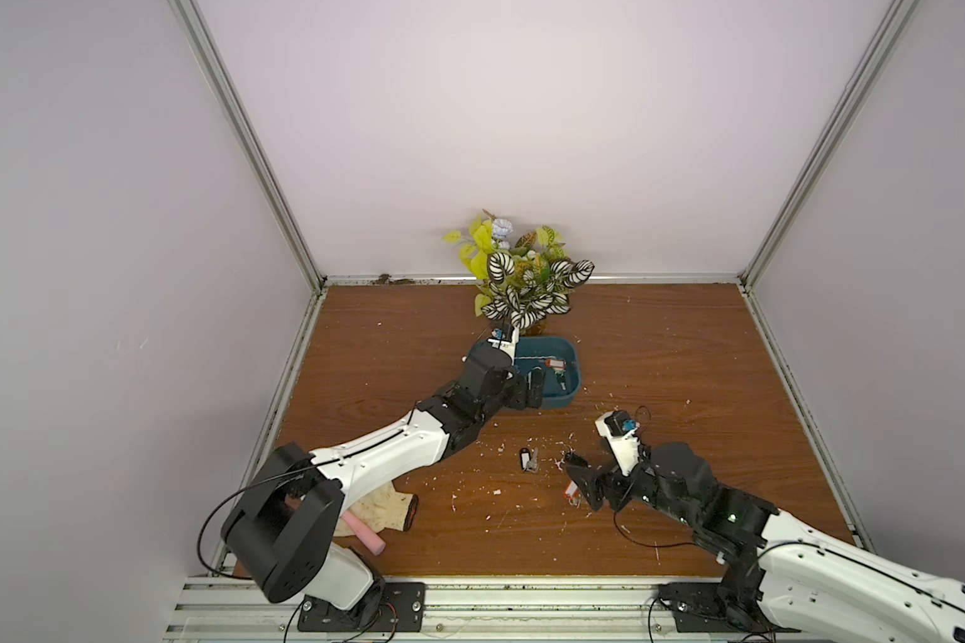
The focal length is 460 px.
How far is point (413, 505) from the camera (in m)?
0.86
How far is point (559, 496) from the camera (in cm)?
87.1
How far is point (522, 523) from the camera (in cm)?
84.2
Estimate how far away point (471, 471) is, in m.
0.91
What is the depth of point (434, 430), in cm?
59.8
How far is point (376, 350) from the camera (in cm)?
112.0
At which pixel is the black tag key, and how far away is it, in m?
(528, 460), 0.914 m
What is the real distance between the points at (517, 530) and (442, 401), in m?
0.34
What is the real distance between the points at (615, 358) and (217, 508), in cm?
83.9
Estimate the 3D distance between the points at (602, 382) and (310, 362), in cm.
69.7
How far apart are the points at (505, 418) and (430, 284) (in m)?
0.47
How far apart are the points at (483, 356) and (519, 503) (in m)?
0.35
